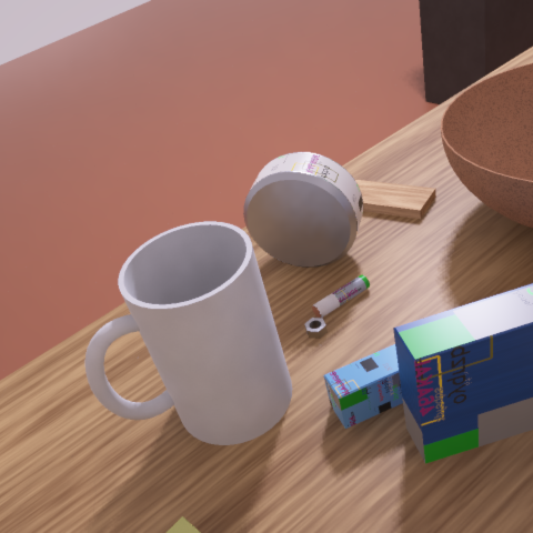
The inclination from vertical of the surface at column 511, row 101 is 24 degrees.
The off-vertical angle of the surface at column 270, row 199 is 0 degrees.
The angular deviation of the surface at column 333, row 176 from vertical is 47 degrees.
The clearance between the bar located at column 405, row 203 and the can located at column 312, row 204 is 0.044m.
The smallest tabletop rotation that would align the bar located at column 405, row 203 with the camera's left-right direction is 33 degrees.
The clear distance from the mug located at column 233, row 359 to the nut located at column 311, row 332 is 0.028m.
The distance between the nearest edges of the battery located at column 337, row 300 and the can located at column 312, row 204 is 0.023m.
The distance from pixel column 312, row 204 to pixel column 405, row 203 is 0.105m.
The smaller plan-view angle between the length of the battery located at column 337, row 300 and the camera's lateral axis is 34 degrees.
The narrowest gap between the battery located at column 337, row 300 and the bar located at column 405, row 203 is 0.086m.
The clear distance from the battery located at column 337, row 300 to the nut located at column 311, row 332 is 0.004m.
